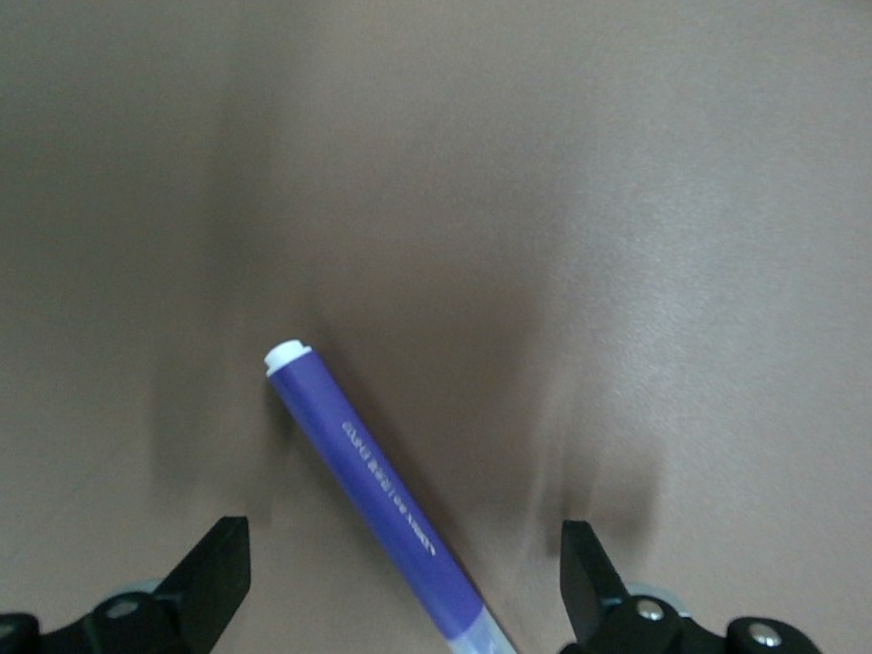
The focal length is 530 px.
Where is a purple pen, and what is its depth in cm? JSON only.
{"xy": [297, 374], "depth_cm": 14.8}
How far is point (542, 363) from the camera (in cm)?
15.4
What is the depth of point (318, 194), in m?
0.16
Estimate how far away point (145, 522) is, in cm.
17.6
